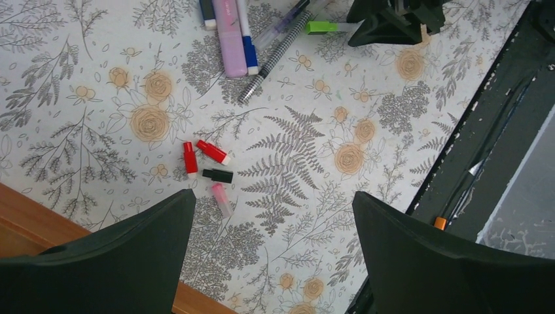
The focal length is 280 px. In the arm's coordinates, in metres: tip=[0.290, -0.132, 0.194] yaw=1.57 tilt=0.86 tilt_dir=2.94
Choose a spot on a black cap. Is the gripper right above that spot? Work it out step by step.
Black cap: at (220, 176)
Where the gripper would land: (241, 170)
Error right in the image ≈ -0.024 m
Error up in the image ≈ -0.006 m
Image right, in the arm's axes = (cos(yaw), sin(yaw)) = (cos(1.57), sin(1.57)) = (0.001, 1.000)
Image up, in the arm's axes = (-sin(yaw), cos(yaw)) = (-1.000, 0.001)
Move = error right × image right + error up × image up = -0.024 × (0.001, 1.000) + (-0.006) × (-1.000, 0.001) = (0.006, -0.024) m
Goal = tip + move = (0.290, -0.132) + (0.006, -0.024) = (0.296, -0.156) m
Distance to move = √(0.006² + (-0.024)²) = 0.025 m
Lined up (within 0.02 m)? 0.025 ≥ 0.02, so no
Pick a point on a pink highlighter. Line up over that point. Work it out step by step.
Pink highlighter: at (230, 35)
Where the gripper would land: (241, 170)
Error right in the image ≈ -0.014 m
Error up in the image ≈ 0.144 m
Image right, in the arm's axes = (cos(yaw), sin(yaw)) = (cos(1.57), sin(1.57)) = (0.001, 1.000)
Image up, in the arm's axes = (-sin(yaw), cos(yaw)) = (-1.000, 0.001)
Move = error right × image right + error up × image up = -0.014 × (0.001, 1.000) + 0.144 × (-1.000, 0.001) = (-0.144, -0.014) m
Goal = tip + move = (0.290, -0.132) + (-0.144, -0.014) = (0.146, -0.146) m
Distance to move = √((-0.144)² + (-0.014)²) = 0.145 m
Lined up before the move (within 0.02 m)? 0.145 ≥ 0.02, so no
